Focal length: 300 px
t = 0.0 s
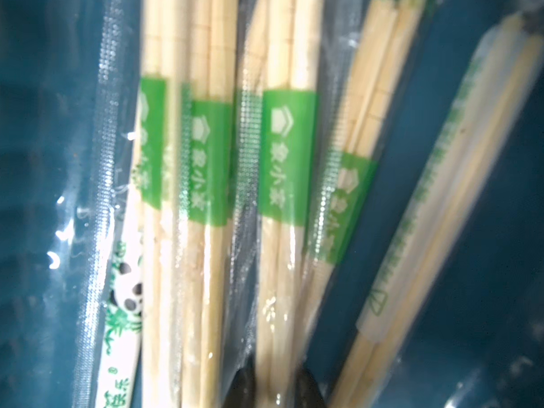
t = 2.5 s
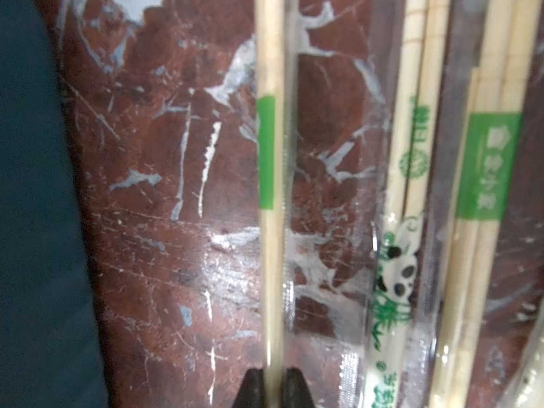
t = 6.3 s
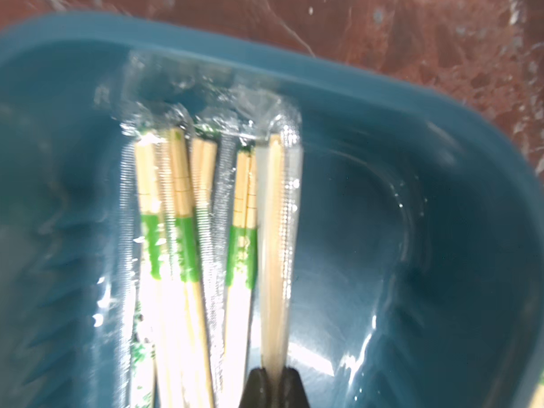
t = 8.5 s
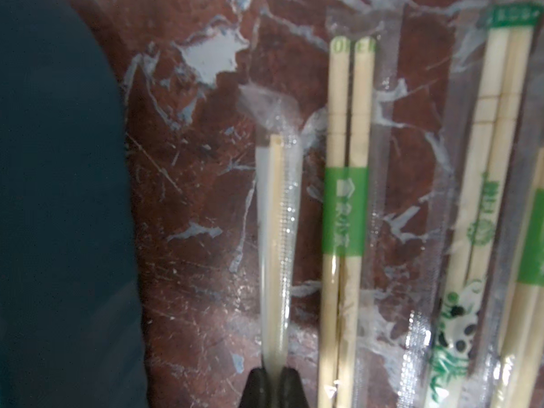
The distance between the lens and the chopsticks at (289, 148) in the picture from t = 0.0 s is 7cm.
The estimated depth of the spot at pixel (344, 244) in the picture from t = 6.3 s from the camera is 13cm.
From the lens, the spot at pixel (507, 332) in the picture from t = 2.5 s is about 10cm away.
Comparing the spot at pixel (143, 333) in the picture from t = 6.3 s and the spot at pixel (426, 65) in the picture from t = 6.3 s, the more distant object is the spot at pixel (143, 333) in the picture from t = 6.3 s.
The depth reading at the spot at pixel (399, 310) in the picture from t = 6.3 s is 13cm.
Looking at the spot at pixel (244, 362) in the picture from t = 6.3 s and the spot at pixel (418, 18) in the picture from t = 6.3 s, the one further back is the spot at pixel (244, 362) in the picture from t = 6.3 s.
